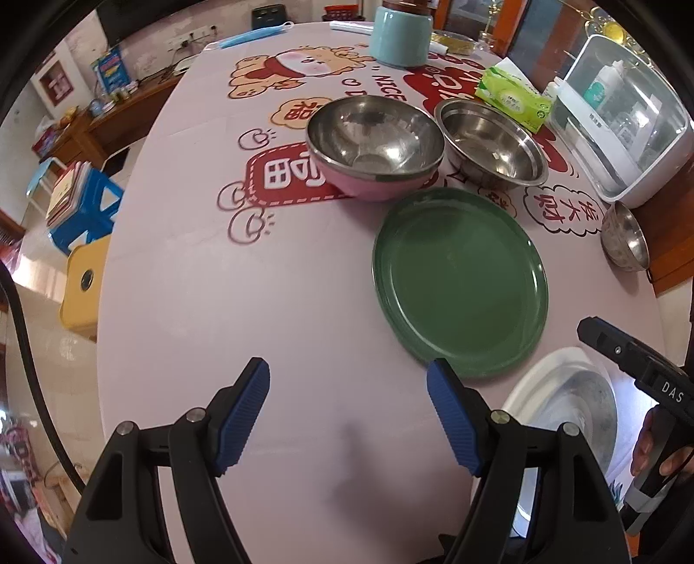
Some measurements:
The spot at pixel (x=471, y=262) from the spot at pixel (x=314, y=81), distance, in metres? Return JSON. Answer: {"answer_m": 0.361}
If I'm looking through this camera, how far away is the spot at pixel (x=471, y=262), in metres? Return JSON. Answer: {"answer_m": 0.225}
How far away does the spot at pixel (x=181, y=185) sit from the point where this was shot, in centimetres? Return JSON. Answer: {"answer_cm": 25.1}
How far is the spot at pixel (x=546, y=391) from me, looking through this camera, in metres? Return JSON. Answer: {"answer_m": 0.194}
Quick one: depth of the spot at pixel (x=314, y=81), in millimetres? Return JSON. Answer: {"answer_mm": 321}
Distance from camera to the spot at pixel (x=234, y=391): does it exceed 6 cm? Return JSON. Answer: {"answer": true}
